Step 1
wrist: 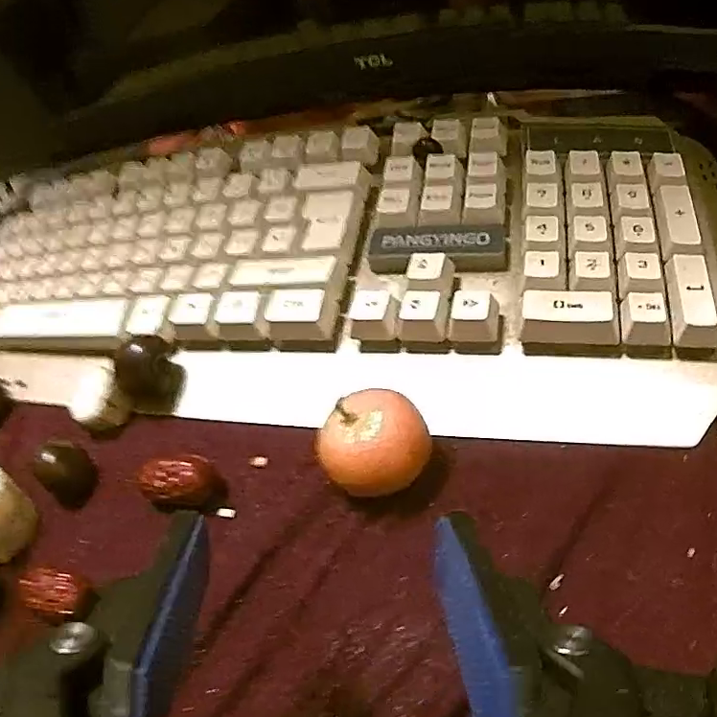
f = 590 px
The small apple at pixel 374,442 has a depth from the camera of 17.4 centimeters.
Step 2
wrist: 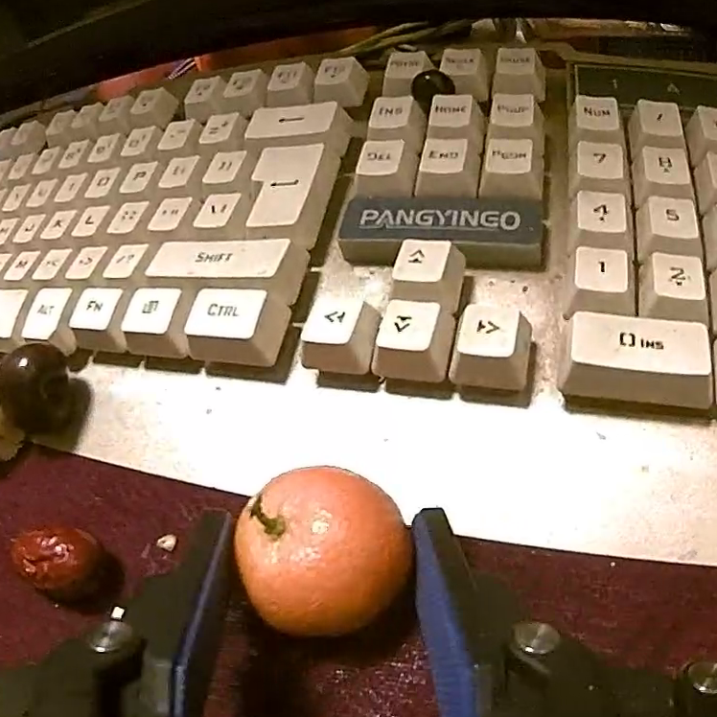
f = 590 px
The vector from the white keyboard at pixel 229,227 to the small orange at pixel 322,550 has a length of 10.7 centimeters.
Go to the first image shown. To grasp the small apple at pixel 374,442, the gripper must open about 3.5 centimeters.
